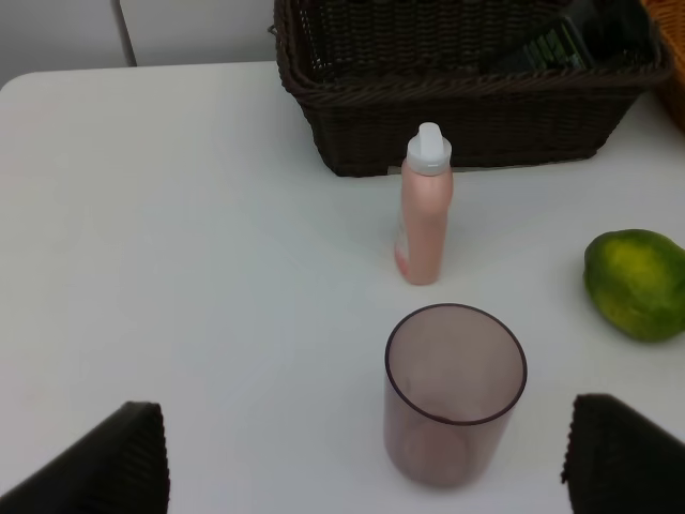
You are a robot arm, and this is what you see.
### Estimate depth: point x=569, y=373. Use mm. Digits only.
425

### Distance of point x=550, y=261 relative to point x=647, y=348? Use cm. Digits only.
9.0

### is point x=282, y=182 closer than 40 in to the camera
Yes

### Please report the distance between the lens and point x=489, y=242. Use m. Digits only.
0.500

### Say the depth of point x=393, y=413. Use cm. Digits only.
33.2

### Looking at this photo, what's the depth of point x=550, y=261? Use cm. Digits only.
48.7

